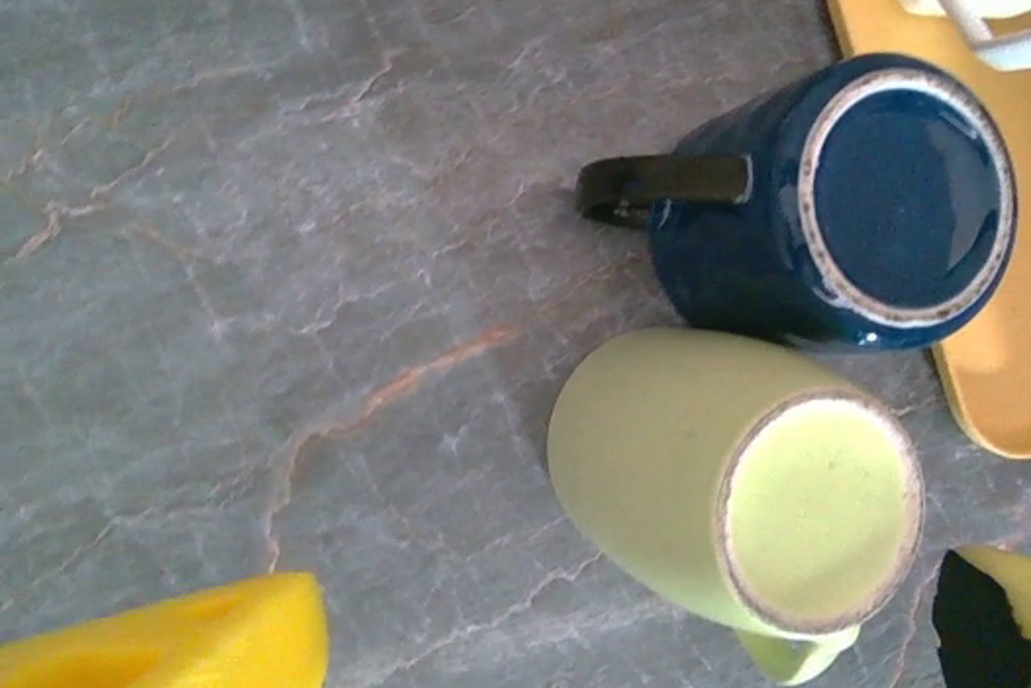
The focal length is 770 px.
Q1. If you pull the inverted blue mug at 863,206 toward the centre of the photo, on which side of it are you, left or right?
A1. left

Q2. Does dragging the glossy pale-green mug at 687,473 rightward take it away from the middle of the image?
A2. yes

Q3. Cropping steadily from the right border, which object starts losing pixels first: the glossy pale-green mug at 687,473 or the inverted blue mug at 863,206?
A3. the inverted blue mug

